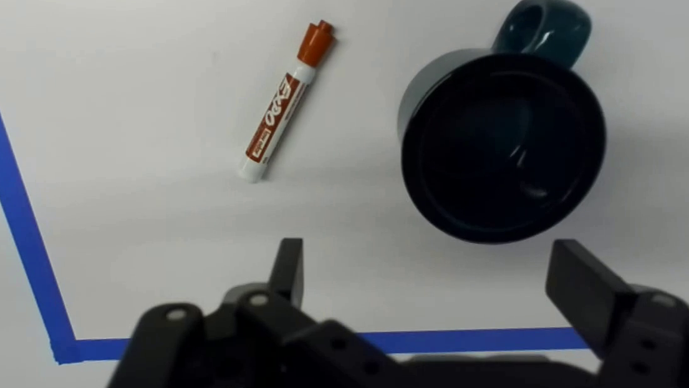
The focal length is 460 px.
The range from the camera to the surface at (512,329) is 39.3 cm.
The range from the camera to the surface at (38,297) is 39.0 cm.
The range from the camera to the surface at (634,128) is 32.6 cm.
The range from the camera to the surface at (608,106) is 32.1 cm.
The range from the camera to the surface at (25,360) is 41.6 cm.
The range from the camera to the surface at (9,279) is 38.4 cm.
